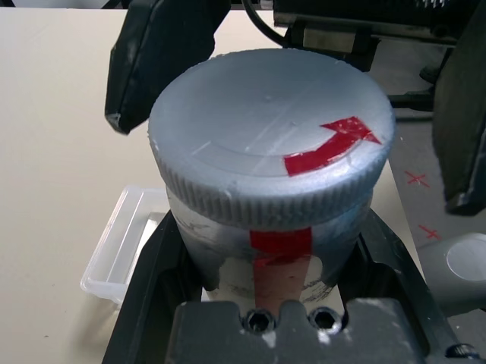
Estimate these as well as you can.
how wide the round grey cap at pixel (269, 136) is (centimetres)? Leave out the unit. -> 5.2
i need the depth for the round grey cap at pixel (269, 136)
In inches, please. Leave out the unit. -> 2.5
